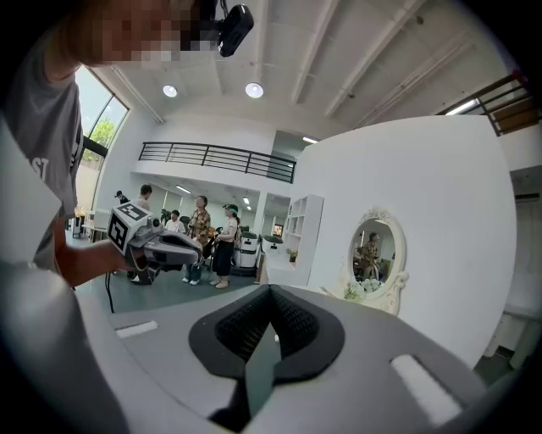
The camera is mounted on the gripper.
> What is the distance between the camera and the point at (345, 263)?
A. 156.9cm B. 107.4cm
B
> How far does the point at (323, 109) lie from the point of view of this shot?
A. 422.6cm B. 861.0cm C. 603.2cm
A
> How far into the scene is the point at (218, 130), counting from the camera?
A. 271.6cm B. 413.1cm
B
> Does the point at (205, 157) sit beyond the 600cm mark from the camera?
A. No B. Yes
A
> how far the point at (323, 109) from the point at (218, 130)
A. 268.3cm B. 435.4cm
B
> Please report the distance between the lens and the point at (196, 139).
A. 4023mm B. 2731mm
A
